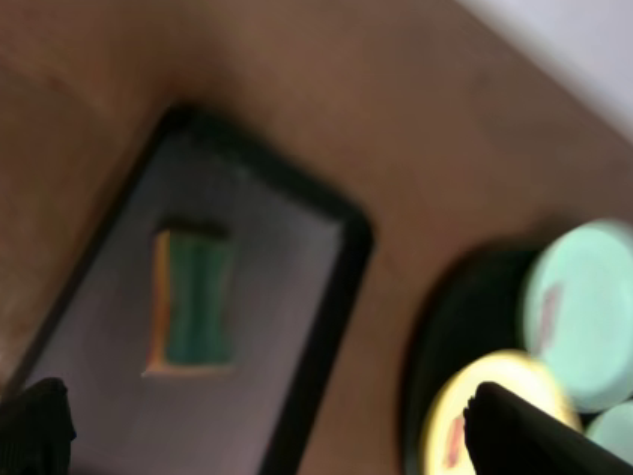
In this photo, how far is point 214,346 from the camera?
34.4 cm

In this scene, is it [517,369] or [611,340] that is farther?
[611,340]

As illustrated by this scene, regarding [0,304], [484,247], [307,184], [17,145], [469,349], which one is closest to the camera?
[0,304]

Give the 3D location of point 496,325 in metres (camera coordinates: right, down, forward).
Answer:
(0.170, 0.084, 0.484)

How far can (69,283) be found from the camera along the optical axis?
12.01 inches

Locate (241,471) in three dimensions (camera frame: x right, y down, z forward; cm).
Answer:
(-5.3, 16.3, 33.8)

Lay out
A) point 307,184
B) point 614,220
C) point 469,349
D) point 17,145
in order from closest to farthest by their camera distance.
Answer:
point 17,145 < point 307,184 < point 469,349 < point 614,220

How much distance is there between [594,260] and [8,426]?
0.570 meters

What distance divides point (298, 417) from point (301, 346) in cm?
5.2

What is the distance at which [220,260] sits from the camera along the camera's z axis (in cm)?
35.9

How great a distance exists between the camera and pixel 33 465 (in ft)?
0.258

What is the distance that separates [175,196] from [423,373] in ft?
0.841

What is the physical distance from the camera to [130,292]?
32.3 centimetres

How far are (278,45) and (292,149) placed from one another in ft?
0.317

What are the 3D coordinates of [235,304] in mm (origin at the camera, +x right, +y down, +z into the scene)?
(-61, 50, 359)

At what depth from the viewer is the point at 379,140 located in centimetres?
46.4

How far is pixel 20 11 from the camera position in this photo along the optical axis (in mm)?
323

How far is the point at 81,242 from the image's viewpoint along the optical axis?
31.6 cm

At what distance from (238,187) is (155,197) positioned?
0.065m

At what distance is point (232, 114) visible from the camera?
392mm

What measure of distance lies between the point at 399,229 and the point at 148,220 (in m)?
0.227

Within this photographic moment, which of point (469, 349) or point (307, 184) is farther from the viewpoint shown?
point (469, 349)

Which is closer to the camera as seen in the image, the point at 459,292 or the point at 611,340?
the point at 459,292
